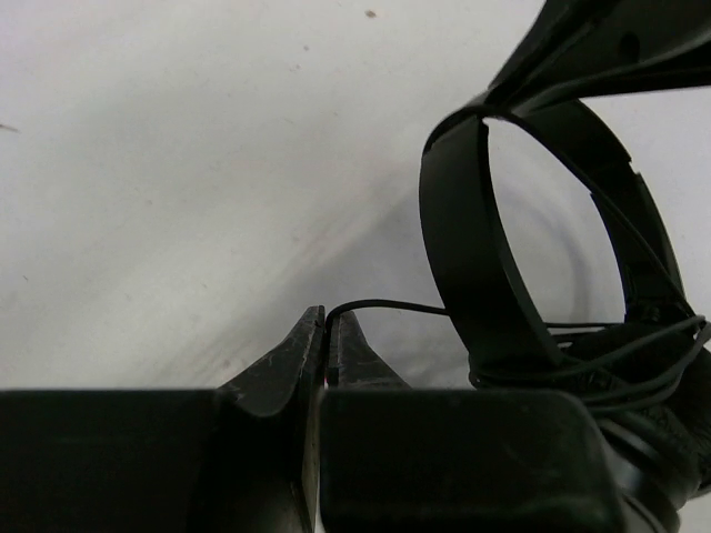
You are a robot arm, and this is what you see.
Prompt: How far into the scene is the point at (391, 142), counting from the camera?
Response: 239 mm

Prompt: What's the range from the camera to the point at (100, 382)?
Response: 162 mm

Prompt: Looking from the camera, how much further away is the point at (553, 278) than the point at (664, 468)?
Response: 105 mm

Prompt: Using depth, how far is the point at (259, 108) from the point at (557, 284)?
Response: 185 mm

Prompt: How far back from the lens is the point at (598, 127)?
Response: 185 mm

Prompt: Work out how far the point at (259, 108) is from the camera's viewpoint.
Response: 223 mm

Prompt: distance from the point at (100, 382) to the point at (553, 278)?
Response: 224 mm

